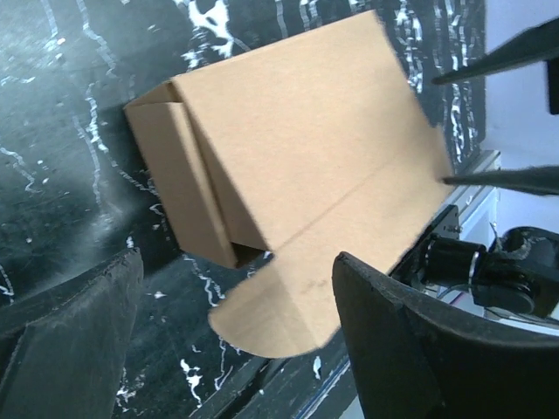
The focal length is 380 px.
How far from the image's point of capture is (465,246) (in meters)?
0.47

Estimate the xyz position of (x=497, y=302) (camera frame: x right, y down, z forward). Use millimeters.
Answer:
(235, 101, 430)

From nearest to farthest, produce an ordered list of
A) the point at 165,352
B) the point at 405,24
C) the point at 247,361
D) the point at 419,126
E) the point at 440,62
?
the point at 165,352
the point at 419,126
the point at 247,361
the point at 405,24
the point at 440,62

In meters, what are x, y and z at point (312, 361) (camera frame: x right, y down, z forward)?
(0.030, 0.145, 0.363)

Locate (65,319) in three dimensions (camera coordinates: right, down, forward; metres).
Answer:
(-0.048, 0.025, 0.079)

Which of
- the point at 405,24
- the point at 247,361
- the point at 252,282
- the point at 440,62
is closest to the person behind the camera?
the point at 252,282

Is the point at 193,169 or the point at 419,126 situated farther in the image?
the point at 419,126

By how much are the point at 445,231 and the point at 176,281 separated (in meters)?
0.42

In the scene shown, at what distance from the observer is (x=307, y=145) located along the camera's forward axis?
0.648ft

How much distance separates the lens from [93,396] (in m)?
0.10

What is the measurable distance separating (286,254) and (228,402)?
0.18 meters

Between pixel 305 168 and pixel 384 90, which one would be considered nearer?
pixel 305 168

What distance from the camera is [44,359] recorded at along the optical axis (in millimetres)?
71

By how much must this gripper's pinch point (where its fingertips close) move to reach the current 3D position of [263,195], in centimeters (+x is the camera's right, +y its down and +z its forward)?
(1.0, -2.6, 2.5)

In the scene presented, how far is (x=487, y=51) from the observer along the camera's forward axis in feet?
1.94

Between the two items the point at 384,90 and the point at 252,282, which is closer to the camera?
the point at 252,282

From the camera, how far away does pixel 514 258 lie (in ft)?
1.36

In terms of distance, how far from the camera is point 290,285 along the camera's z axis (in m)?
0.17

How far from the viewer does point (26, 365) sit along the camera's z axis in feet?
0.21

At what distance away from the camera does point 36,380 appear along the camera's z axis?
68 mm

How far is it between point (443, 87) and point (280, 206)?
1.320ft

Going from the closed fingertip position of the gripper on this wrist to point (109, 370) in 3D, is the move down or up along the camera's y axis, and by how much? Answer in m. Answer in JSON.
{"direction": "down", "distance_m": 0.029}

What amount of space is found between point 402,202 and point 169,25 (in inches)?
6.77

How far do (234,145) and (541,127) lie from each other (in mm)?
627

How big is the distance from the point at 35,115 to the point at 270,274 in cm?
13.1

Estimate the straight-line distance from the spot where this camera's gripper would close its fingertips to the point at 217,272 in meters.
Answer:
0.12

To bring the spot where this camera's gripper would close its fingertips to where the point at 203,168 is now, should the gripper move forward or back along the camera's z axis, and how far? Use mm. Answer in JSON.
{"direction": "forward", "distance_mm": 25}
